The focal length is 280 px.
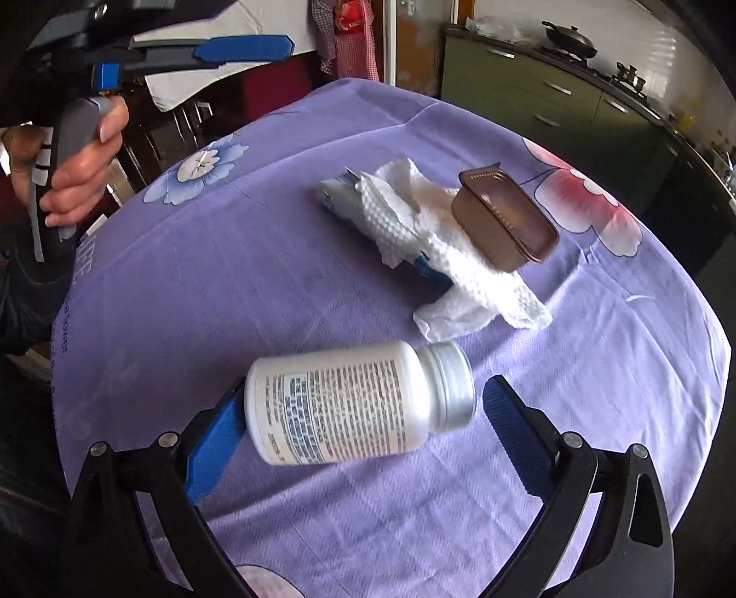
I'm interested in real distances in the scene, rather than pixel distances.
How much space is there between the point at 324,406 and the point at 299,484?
0.06 metres

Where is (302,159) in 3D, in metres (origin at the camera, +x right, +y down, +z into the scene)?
(-0.061, -0.140, 0.246)

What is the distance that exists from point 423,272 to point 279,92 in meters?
1.29

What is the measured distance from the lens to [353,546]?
0.314ft

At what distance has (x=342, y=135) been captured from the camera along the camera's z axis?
10.62 inches

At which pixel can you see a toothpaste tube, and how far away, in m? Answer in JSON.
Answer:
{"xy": [338, 198], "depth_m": 0.182}

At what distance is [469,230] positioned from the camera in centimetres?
15.6

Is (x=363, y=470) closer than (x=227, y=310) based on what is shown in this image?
Yes

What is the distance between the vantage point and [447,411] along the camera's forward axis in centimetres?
9.4

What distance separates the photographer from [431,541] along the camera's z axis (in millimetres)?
95

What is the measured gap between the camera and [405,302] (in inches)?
6.36

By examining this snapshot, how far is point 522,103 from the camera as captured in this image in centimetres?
106.6

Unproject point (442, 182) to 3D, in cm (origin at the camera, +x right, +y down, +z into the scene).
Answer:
(6.6, -10.3, 22.1)

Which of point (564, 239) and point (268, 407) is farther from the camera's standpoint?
point (564, 239)

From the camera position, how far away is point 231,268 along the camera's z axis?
18.0cm

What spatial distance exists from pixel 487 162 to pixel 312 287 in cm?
21.3

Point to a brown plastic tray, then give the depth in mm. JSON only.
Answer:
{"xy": [506, 226], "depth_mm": 137}

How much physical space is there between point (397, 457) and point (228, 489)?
8.8 cm

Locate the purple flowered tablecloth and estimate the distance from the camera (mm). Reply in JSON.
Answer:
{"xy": [207, 285], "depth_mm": 174}

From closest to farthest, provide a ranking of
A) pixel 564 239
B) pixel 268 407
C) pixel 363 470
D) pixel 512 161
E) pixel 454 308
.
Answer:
1. pixel 268 407
2. pixel 363 470
3. pixel 454 308
4. pixel 564 239
5. pixel 512 161

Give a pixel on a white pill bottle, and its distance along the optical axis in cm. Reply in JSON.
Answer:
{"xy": [350, 405], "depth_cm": 9.0}

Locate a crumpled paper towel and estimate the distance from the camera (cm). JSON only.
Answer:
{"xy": [460, 276], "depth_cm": 12.9}
